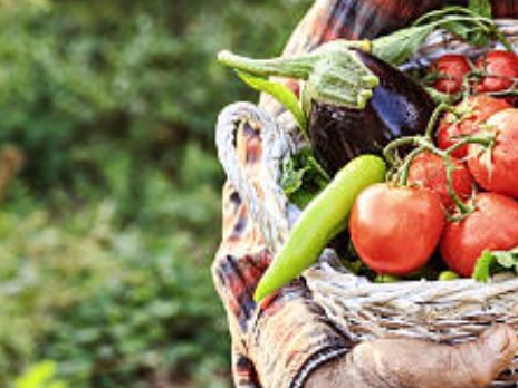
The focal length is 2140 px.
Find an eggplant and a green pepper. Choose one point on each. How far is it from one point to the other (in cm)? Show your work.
Eggplant: pixel (372, 118), depth ≈ 155.9 cm
Green pepper: pixel (320, 223), depth ≈ 150.7 cm
Gap in the image plane ≈ 8.2 cm
Depth gap = 155.9 − 150.7 = 5.2 cm
Distance = √(gap in the image plane² + depth gap²) = √(8.2² + 5.2²) = 9.7 cm
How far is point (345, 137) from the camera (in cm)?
156.7
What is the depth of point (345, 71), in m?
1.55
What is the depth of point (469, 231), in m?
1.49
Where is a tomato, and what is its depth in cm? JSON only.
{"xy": [485, 231], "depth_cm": 148.3}
